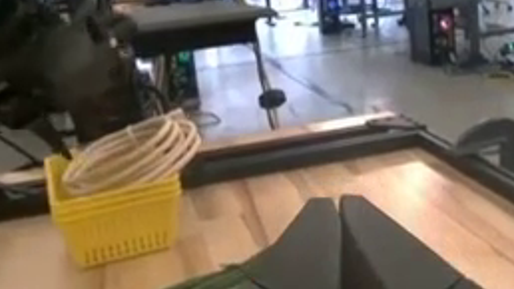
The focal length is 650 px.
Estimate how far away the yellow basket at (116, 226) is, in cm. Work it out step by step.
True size: about 11.1 cm
Opposite edges: (50, 213), (178, 213)
Size in pixels = 178 - 50 = 128 px
Depth = focal length * true size / size in pixels = 650 * 11.1 / 128 = 56.4 cm
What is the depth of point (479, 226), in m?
0.59
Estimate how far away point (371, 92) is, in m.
4.59
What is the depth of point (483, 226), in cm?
59.1
